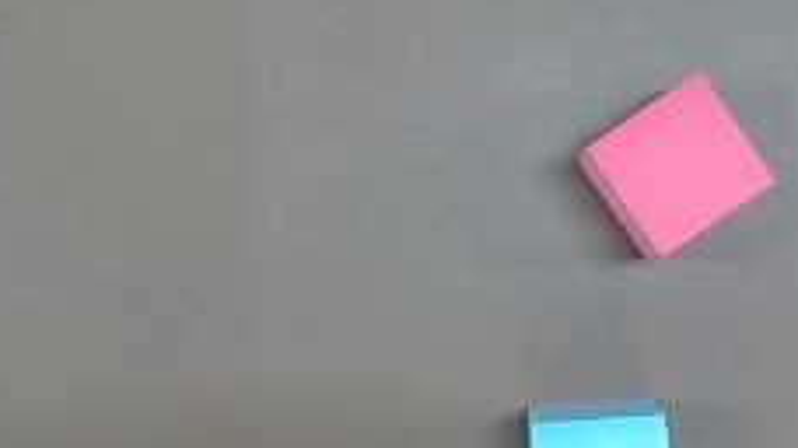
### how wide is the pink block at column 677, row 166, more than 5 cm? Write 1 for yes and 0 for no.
1

